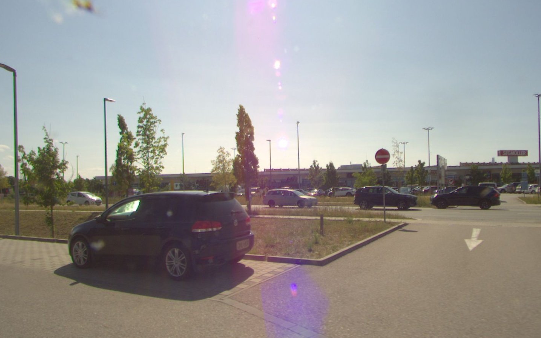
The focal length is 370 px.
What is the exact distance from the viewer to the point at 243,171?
23.5 m

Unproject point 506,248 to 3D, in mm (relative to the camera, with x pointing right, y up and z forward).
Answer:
(5747, -1848, 8738)

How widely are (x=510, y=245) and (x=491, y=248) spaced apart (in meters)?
0.74

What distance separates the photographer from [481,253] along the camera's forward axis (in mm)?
8104

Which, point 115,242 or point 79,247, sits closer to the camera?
point 115,242

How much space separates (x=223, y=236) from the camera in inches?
254

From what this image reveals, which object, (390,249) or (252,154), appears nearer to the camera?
(390,249)

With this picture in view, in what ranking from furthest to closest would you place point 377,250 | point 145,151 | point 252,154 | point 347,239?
1. point 252,154
2. point 145,151
3. point 347,239
4. point 377,250

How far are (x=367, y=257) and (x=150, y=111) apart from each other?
40.6 ft

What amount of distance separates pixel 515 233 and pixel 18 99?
59.0 feet

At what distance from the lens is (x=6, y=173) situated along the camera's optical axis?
65.0 meters

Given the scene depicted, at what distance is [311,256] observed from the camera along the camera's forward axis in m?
8.25

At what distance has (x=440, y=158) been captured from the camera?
38241mm

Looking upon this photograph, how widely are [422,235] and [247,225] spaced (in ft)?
21.9

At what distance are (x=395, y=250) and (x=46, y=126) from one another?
18.8 metres

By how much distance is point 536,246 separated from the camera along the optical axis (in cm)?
893

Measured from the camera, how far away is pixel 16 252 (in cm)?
975

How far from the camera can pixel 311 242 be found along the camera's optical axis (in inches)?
359

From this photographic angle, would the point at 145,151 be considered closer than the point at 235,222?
No

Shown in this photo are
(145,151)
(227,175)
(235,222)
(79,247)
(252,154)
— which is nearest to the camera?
(235,222)

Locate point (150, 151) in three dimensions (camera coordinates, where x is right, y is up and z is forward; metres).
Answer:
(-5.27, 0.72, 16.65)

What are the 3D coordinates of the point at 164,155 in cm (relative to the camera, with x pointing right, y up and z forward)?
(-484, 55, 1715)

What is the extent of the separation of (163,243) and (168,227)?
30 cm
